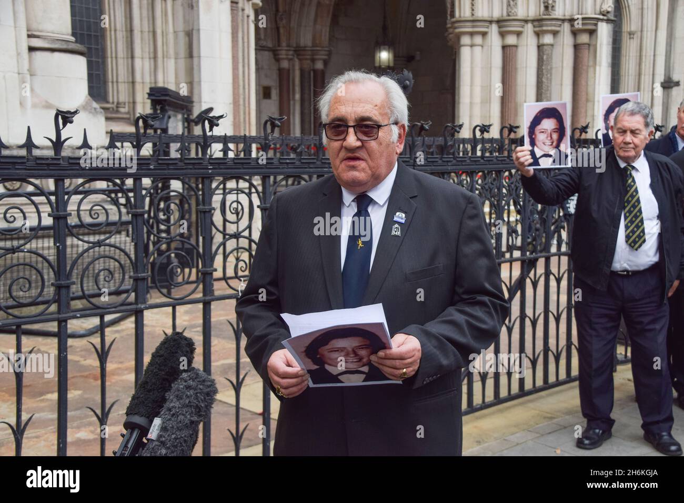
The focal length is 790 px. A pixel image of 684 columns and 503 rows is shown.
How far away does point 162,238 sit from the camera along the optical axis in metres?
4.04

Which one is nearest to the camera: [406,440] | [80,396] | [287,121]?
[406,440]

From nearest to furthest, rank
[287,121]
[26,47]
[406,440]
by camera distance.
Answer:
[406,440]
[26,47]
[287,121]

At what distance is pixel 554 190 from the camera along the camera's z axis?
4969mm

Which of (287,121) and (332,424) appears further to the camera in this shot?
(287,121)

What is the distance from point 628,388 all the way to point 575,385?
1.36 ft

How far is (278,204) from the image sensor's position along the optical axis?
284 cm

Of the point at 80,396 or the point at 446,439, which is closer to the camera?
the point at 446,439

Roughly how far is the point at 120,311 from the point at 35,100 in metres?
5.11

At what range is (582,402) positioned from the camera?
5207 millimetres

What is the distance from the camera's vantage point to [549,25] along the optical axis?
1819 centimetres

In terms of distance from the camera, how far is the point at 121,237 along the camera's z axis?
29.0 feet

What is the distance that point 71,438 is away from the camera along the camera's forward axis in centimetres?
508

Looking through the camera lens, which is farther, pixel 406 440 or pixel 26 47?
pixel 26 47

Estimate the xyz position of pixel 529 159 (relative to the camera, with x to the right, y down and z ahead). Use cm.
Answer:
(111, -55, 465)

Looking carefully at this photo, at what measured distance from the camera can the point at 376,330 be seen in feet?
7.21

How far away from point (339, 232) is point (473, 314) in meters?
0.53

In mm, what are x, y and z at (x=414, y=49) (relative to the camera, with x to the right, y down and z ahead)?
(2301, -6387, 24797)

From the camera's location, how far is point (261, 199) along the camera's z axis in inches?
173

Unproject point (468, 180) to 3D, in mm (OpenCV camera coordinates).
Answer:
(1009, -568, 6262)

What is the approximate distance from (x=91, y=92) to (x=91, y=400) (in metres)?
8.07

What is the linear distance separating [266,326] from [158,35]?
35.6ft

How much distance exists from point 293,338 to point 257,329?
48 centimetres
